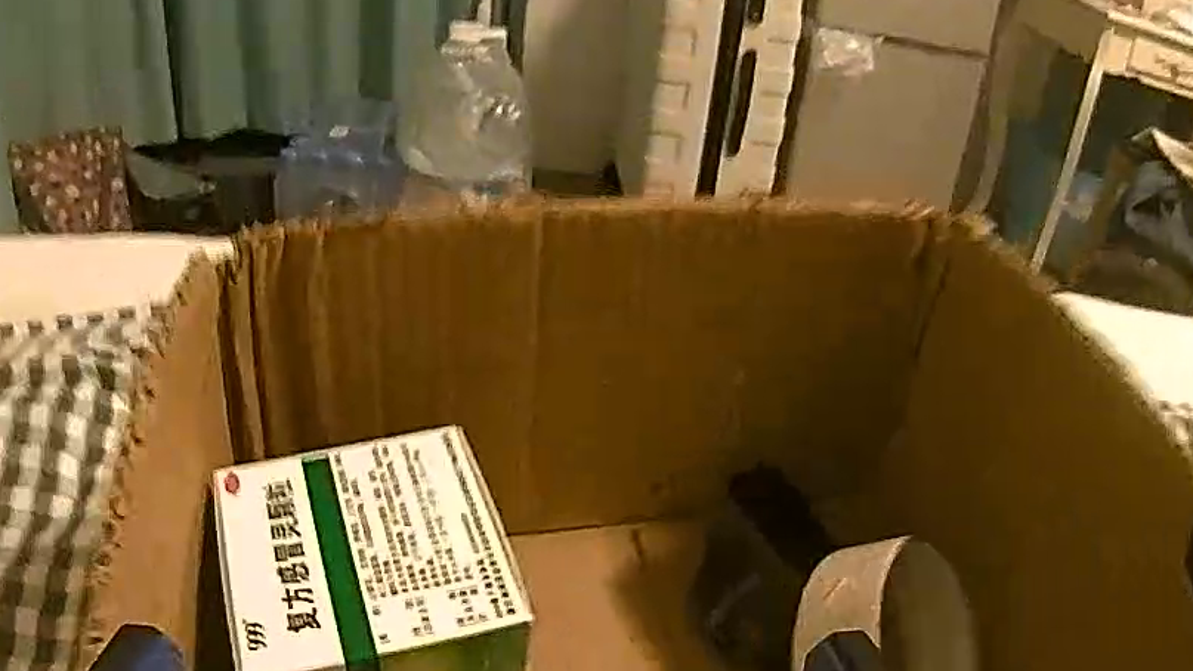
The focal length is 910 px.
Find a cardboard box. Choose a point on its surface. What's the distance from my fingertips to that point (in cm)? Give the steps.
Where the fingertips would meet: at (489, 631), depth ≈ 13.1 cm
Cardboard box: at (374, 600), depth ≈ 23.2 cm
Ahead = object depth − fingertip depth = 23.2 − 13.1 = 10.1 cm
Right of the fingertips ≈ -3.0 cm
Down from the fingertips ≈ 1.9 cm
Total distance = √(ahead² + right² + down²) = √(10.1² + (-3.0)² + 1.9²) = 10.7 cm
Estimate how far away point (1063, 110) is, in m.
1.614
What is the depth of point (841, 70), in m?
1.565
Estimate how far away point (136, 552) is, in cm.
18.6
